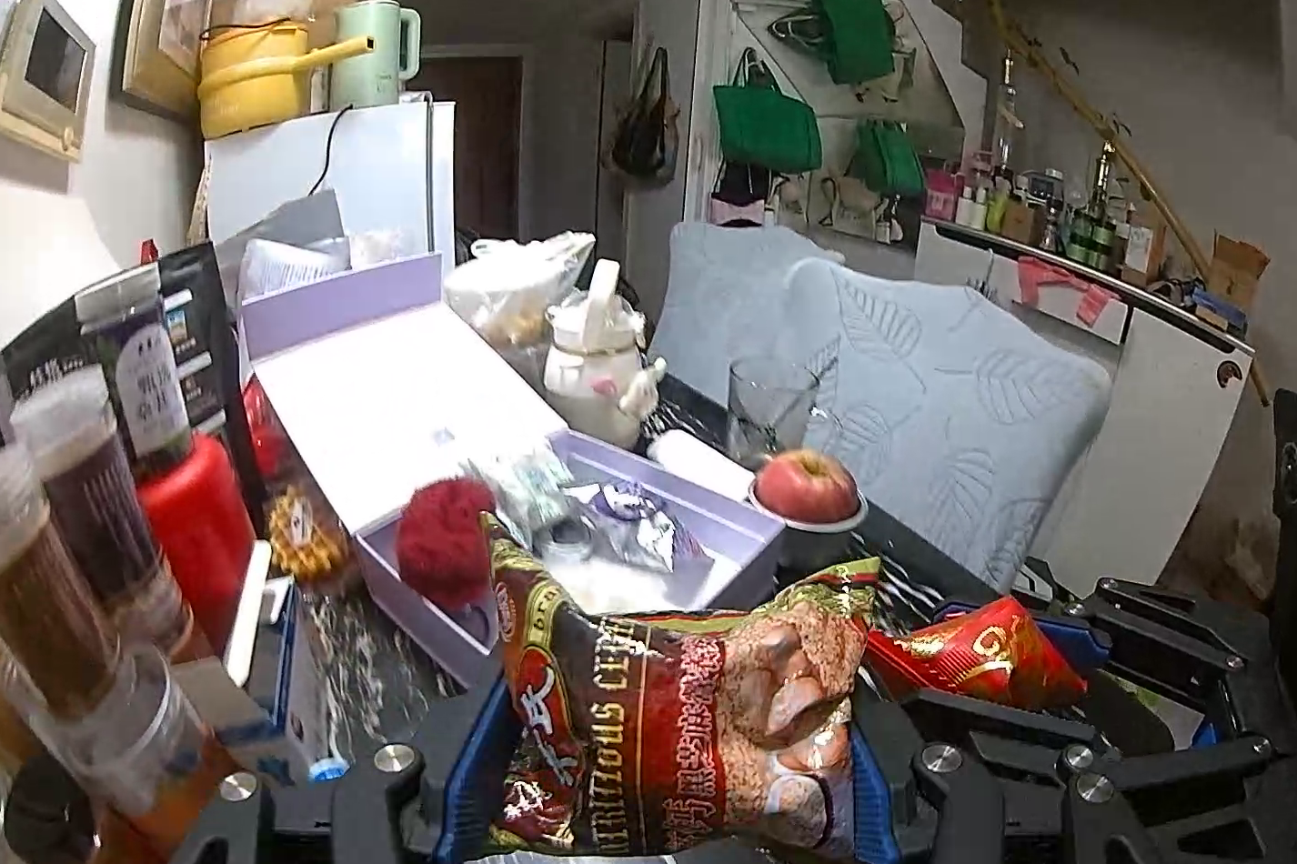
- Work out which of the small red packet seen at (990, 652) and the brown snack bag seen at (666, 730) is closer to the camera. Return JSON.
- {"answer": "brown snack bag"}
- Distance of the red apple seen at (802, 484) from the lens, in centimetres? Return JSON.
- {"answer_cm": 40.3}
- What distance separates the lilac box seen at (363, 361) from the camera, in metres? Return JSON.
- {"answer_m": 0.444}
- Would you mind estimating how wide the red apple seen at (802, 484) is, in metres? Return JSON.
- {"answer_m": 0.079}
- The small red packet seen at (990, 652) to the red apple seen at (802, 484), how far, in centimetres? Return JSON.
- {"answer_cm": 28.7}
